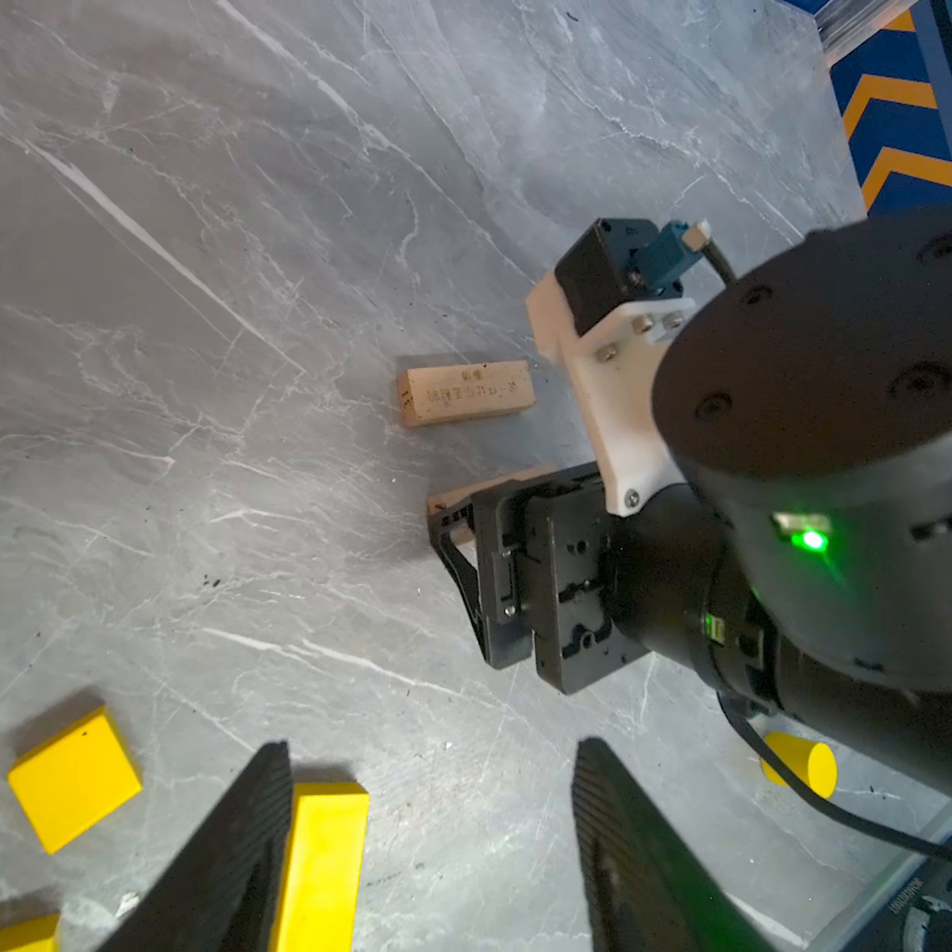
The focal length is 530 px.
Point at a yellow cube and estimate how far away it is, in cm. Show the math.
Position in the image: (75, 778)
Opposite edges: (51, 740), (101, 819)
Size in pixels = √((101 − 51)² + (819 − 740)²) = 93 px
True size ≈ 3.1 cm
Depth = focal length × true size ÷ size in pixels = 530 × 3.1 ÷ 93 = 17.7 cm
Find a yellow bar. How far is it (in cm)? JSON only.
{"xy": [324, 861], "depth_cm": 21.2}
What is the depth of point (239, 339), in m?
0.243
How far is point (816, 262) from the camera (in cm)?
10.4
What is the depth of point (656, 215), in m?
0.391
